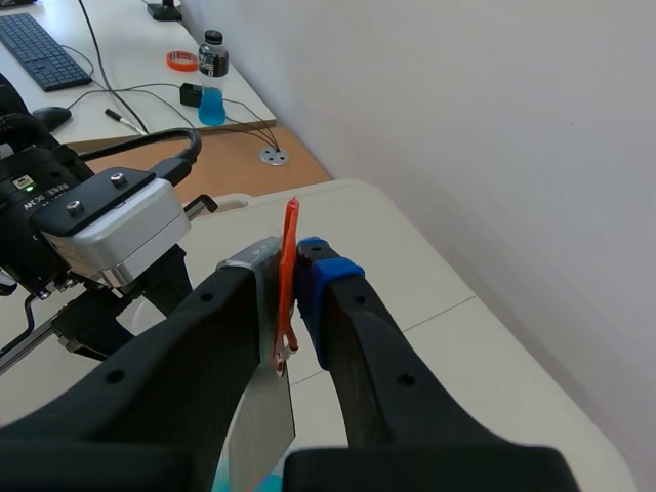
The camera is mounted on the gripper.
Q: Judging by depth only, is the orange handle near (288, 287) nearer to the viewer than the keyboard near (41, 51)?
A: yes
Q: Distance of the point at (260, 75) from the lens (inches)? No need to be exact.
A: 45 in
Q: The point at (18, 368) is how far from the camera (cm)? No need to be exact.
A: 36 cm
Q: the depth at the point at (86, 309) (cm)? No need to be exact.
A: 22 cm
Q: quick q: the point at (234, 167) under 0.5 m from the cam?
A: no
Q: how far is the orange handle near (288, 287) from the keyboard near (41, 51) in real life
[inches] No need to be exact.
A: 51 in
